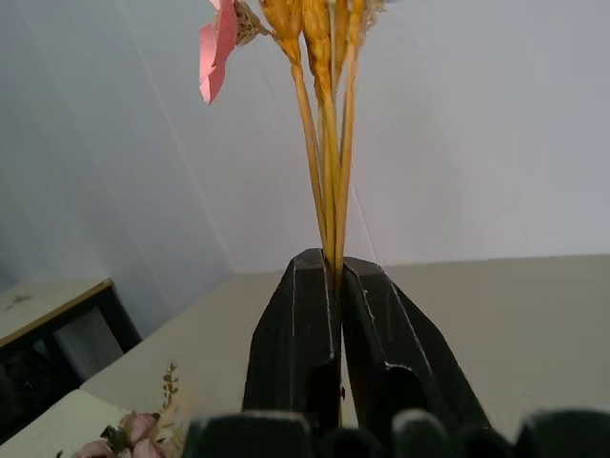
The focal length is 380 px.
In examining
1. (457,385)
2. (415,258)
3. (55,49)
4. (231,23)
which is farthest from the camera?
(55,49)

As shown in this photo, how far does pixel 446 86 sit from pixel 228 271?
628mm

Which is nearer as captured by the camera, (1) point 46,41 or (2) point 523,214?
(2) point 523,214

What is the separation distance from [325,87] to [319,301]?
0.177ft

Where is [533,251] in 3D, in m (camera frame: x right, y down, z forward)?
(0.321, 0.032, 0.518)

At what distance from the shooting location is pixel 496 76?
1.515 feet

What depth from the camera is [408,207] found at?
59.6 cm

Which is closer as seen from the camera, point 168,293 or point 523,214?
point 523,214

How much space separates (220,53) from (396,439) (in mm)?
103

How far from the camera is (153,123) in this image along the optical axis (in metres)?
0.838

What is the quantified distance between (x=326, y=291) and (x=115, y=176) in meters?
1.040

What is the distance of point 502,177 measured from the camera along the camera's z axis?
50.3cm

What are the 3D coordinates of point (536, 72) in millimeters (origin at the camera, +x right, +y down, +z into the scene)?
(276, -183, 439)

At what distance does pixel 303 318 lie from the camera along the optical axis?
68 millimetres

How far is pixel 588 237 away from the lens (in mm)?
475

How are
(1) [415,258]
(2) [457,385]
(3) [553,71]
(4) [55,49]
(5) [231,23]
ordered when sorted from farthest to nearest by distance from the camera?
(4) [55,49] > (1) [415,258] > (3) [553,71] > (5) [231,23] > (2) [457,385]

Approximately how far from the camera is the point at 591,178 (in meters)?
0.449

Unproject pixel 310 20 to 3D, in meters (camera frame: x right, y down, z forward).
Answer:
(0.002, -0.051, 0.093)

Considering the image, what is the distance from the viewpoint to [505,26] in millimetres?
438

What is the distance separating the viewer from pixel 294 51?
99mm

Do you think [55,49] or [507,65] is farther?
[55,49]

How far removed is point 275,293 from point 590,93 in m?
0.503

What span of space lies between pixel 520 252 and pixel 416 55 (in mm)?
307
